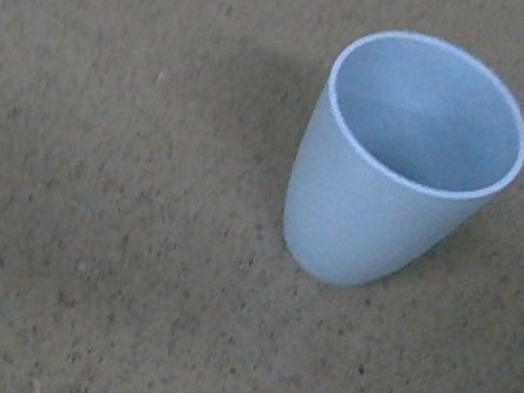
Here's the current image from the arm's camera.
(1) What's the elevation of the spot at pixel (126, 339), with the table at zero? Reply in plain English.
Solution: Its height is 0.000 meters.
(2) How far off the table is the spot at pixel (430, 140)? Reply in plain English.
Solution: Its height is 0.059 meters.
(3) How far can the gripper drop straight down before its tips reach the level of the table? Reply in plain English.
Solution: The tips are 0.215 meters up.
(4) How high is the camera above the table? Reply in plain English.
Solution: It's 0.305 meters up.
